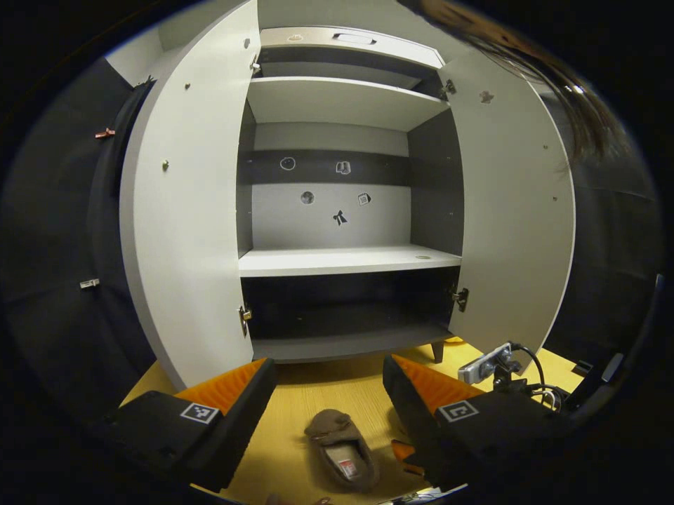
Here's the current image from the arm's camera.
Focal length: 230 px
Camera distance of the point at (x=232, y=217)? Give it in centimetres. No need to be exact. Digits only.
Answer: 33
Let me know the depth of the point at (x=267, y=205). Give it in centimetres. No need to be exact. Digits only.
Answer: 61
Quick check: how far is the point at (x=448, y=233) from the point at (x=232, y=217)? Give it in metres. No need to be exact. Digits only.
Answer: 0.47
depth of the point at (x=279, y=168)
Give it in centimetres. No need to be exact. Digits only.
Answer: 59
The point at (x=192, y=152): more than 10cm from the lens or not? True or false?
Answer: true
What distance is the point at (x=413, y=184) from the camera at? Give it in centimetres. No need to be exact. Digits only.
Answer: 64
